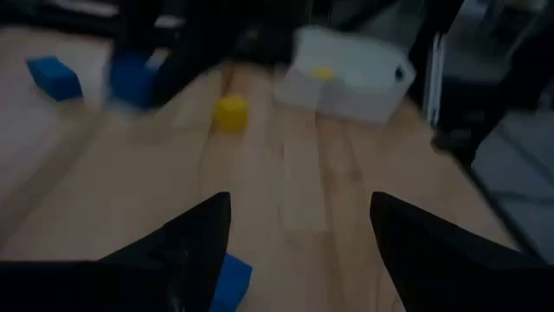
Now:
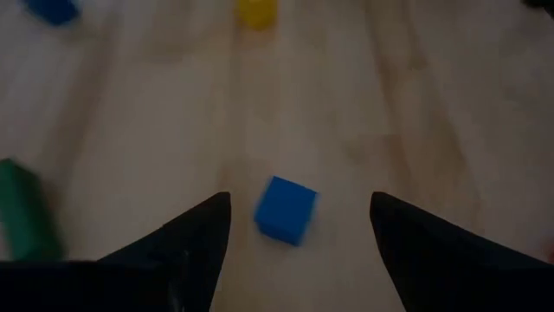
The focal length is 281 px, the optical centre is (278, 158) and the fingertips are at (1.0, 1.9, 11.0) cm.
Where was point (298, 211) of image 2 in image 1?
[236, 281]
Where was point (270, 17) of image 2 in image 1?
[241, 125]
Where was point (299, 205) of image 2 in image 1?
[238, 277]
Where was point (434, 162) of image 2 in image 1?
[359, 259]
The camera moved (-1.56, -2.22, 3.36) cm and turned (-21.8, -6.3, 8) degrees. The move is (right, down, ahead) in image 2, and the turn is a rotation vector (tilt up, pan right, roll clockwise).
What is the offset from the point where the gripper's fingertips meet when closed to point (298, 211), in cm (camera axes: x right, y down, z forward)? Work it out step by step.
In image 1: (236, 281)
Lens distortion: small
Without the rotation = (236, 281) rotated by (21.8, 6.3, -8) degrees = (278, 169)
Parallax in y = 169 - 211 = -42 px
Pixels from centre = 169 - 158 = 11 px
Depth = (focal length × move down - pixels from centre × move ahead) / parallax = (281 × (-2.22) - 11 × 3.36) / (-42) = (-623.82 - 36.96) / (-42) = -660.78 / (-42) = 15.7 cm
Right of the camera = (x - centre x) × depth / focal length = (298 - 278) × 15.7 / 281 = 1.1 cm
Down from the camera = (y - centre y) × depth / focal length = (211 - 158) × 15.7 / 281 = 3.0 cm
From the fingertips = (right, down, depth) - fingertips = (1.1, 3.0, 15.7) - (1.0, 1.9, 11.0) = (0.1, 1.1, 4.7) cm
Between the fingers? no
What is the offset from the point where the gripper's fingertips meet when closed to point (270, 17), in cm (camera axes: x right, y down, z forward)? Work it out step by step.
In image 1: (241, 125)
Lens distortion: small
Without the rotation = (241, 125) rotated by (21.8, 6.3, -8) degrees = (257, 11)
Parallax in x = 257 - 270 = -13 px
Pixels from centre = 257 - 278 = -21 px
Depth = (focal length × move right - pixels from centre × move ahead) / parallax = (281 × (-1.56) - (-21) × 3.36) / (-13) = (-438.36 - (-70.56)) / (-13) = -367.8 / (-13) = 28.3 cm
Right of the camera = (x - centre x) × depth / focal length = (270 - 278) × 28.3 / 281 = -0.8 cm
Down from the camera = (y - centre y) × depth / focal length = (17 - 158) × 28.3 / 281 = -14.2 cm
From the fingertips = (right, down, depth) - fingertips = (-0.8, -14.2, 28.3) - (1.0, 1.9, 11.0) = (-1.8, -16.1, 17.3) cm
Between the fingers? no
